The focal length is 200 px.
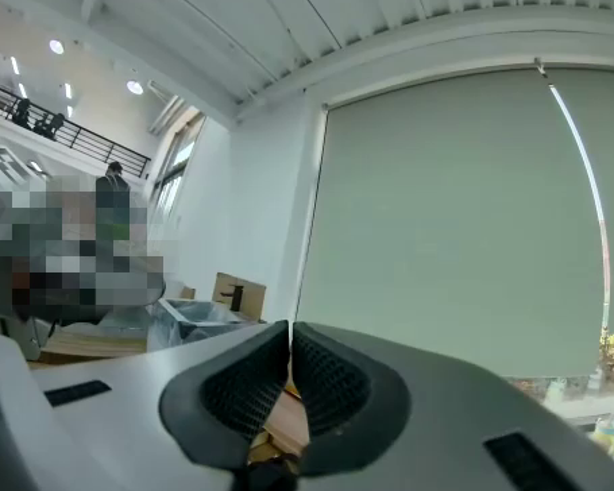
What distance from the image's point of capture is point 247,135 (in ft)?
6.72

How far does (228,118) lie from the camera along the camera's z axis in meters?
2.09

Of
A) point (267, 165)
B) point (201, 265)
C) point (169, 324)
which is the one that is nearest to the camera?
point (169, 324)

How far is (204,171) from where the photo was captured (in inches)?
98.16

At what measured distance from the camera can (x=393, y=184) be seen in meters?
1.27

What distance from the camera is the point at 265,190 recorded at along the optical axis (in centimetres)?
164.4

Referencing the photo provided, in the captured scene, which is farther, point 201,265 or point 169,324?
point 201,265

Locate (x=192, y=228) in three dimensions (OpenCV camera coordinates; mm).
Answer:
(-1421, -185, 2291)

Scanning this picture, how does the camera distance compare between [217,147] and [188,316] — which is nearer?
[188,316]

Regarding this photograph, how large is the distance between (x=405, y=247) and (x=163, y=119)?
775.6 centimetres

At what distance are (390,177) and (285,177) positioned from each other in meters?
0.79

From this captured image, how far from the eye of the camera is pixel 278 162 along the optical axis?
162.6 cm

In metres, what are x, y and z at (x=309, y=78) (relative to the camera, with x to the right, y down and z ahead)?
(0.054, -1.555, 1.541)

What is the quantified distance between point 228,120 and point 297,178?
1.52 m

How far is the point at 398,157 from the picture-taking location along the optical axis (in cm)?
127.7

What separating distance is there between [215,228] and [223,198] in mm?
331

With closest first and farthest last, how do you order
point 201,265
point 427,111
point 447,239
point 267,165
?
point 447,239 → point 427,111 → point 267,165 → point 201,265

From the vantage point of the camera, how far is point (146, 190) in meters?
5.05

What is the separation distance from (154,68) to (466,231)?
2.95 metres

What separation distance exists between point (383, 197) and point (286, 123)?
3.801 feet

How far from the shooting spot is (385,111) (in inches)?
54.43

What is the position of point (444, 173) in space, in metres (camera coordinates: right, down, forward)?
(0.862, -0.421, 1.093)
